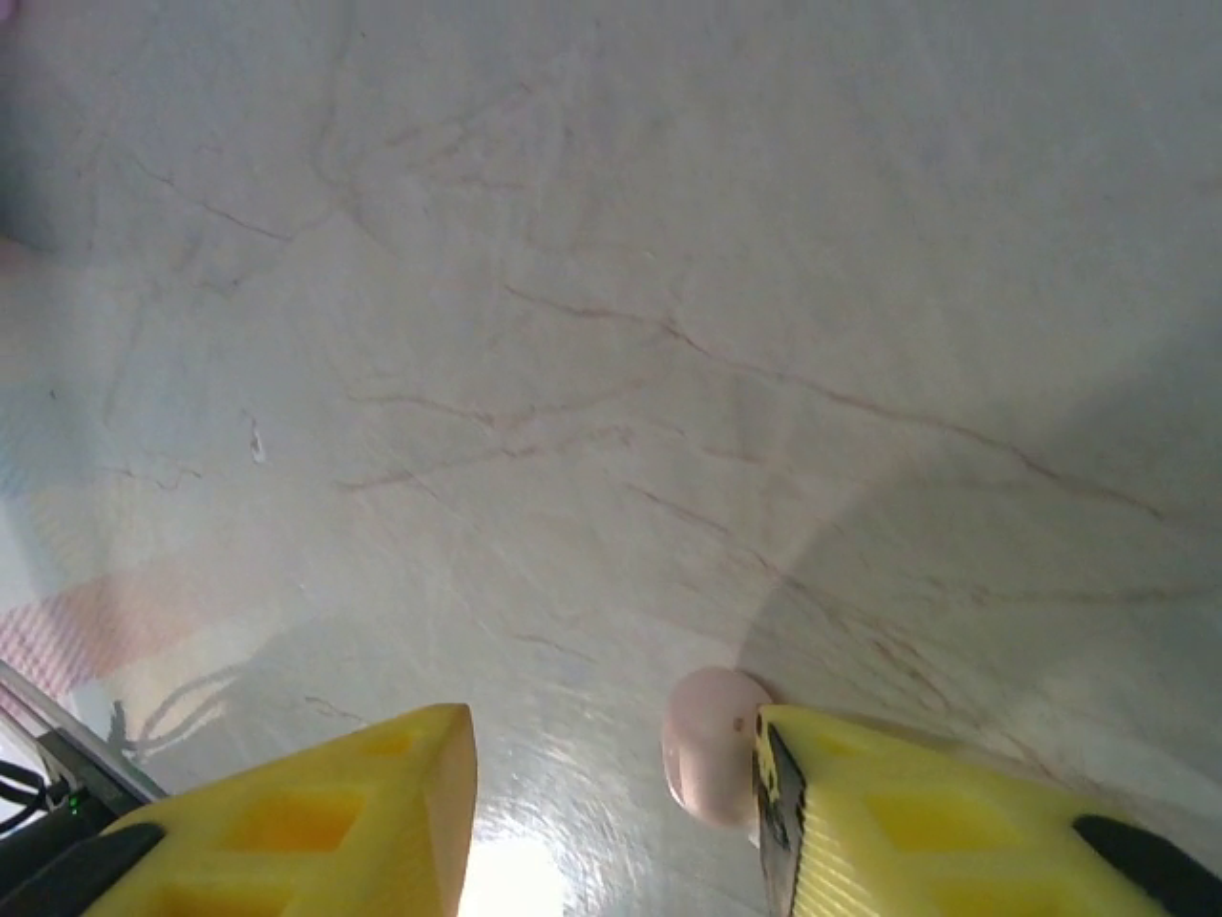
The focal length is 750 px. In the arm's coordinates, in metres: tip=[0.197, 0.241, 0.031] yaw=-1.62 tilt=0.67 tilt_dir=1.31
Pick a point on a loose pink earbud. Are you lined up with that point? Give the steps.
Loose pink earbud: pixel (711, 746)
Going straight down, the gripper lands at: (697, 669)
Error right in the picture ≈ 0.005 m
Error up in the picture ≈ -0.008 m
Picture right, in the arm's axes = (cos(yaw), sin(yaw)) = (cos(-1.62), sin(-1.62)) = (-0.049, -0.999)
Picture up, in the arm's axes = (-sin(yaw), cos(yaw)) = (0.999, -0.049)
Move = error right × picture right + error up × picture up = 0.005 × (-0.049, -0.999) + (-0.008) × (0.999, -0.049) = (-0.008, -0.005) m
Goal = tip + move = (0.197, 0.241) + (-0.008, -0.005) = (0.189, 0.236) m
Length of the move = √((-0.008)² + (-0.005)²) = 0.009 m
Lined up (within 0.02 m)? 0.009 < 0.02, so yes
